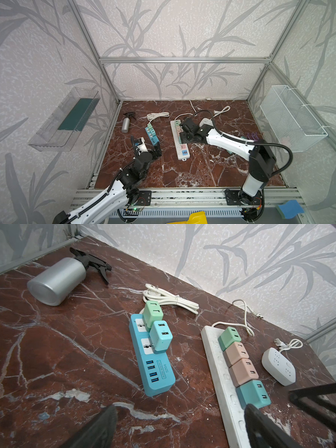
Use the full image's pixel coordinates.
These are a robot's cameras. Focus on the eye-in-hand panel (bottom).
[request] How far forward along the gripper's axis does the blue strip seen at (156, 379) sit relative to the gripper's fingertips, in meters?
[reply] Around 0.104 meters.
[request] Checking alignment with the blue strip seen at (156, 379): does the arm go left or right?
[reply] Left.
